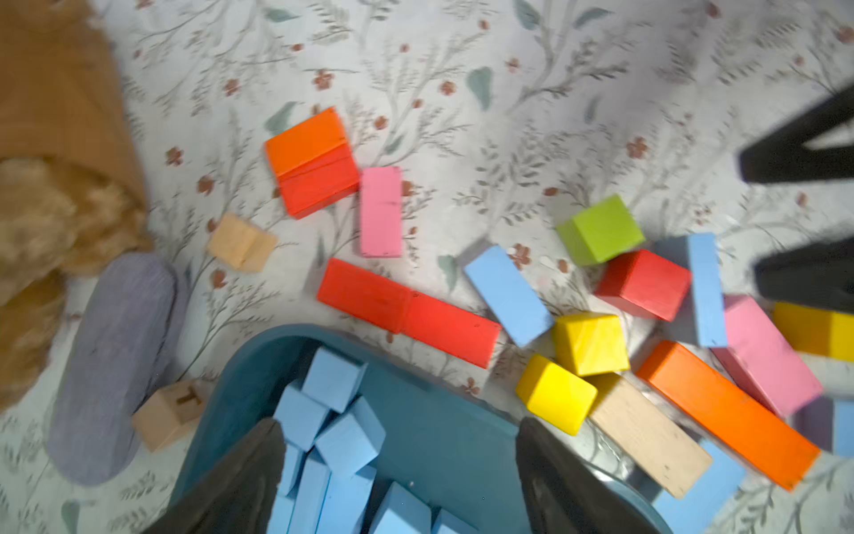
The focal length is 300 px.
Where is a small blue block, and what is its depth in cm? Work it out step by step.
Position in the image: (348, 443)
Edge pixels: (335, 419), (370, 461)
Size in pixels = √((370 - 335)² + (461 - 419)²) = 55 px
Actual size ≈ 3.1 cm
Distance from the camera = focal length × actual size / size in pixels = 300 × 3.1 / 55 = 16.9 cm
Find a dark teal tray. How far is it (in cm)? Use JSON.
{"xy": [449, 447], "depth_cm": 19.9}
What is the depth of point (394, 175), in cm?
20.3
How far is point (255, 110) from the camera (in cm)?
23.6
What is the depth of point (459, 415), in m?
0.198
